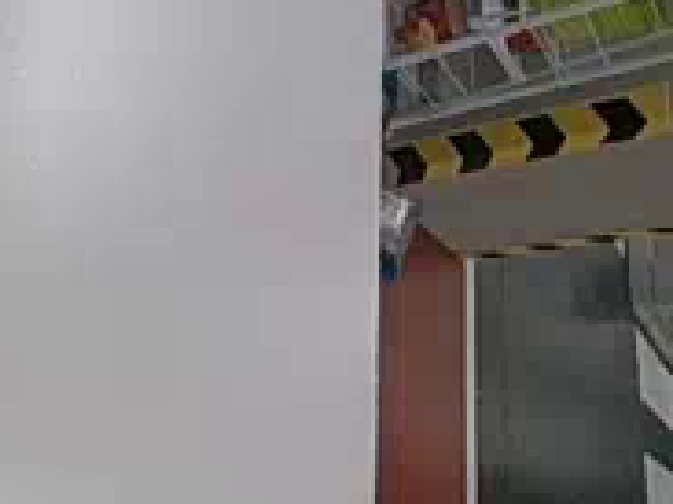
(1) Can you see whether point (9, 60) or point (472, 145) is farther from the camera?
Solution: Point (472, 145)
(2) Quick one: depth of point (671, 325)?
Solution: About 302.0 in
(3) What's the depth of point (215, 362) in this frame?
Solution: About 12.8 in
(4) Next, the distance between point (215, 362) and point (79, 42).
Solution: About 5.3 in
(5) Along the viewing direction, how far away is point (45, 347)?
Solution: About 9.6 in
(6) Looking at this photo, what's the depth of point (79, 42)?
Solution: About 11.1 in
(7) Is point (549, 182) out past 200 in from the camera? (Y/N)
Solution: N
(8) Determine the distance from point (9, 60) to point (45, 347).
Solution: About 3.7 in
